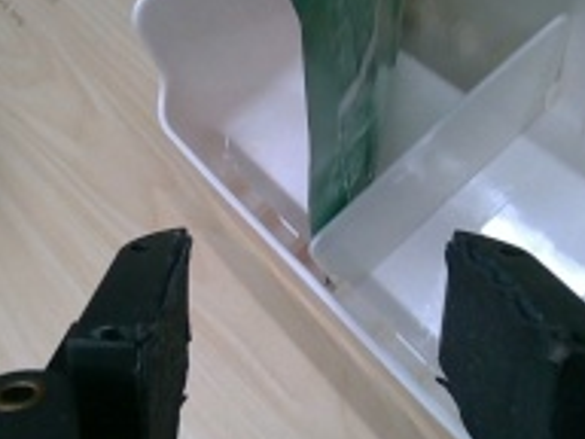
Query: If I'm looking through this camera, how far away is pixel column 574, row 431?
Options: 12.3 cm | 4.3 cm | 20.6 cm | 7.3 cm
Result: 7.3 cm
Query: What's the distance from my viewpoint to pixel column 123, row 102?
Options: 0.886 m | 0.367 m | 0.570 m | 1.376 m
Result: 0.367 m
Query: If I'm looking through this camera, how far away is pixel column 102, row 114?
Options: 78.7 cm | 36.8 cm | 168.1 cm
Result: 36.8 cm
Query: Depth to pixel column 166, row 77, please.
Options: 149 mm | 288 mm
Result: 288 mm
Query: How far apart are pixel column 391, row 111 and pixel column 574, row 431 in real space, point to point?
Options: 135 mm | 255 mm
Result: 255 mm
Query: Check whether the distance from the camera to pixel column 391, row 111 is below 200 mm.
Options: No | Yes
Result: No
